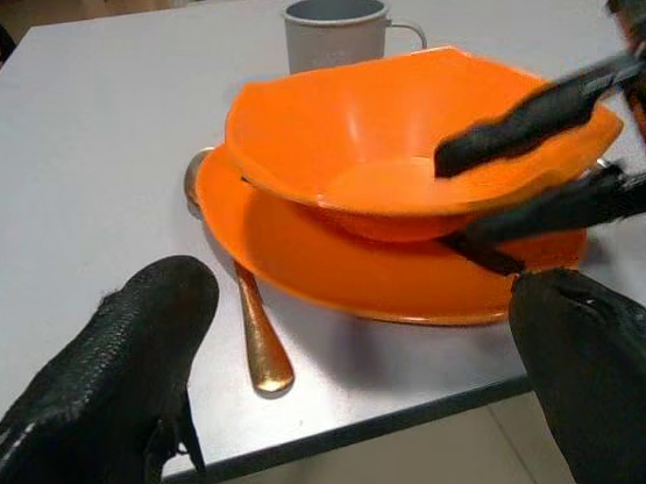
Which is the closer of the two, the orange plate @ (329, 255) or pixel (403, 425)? pixel (403, 425)
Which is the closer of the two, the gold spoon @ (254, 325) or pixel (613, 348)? pixel (613, 348)
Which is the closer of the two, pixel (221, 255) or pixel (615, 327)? pixel (615, 327)
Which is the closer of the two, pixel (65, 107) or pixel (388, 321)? pixel (388, 321)
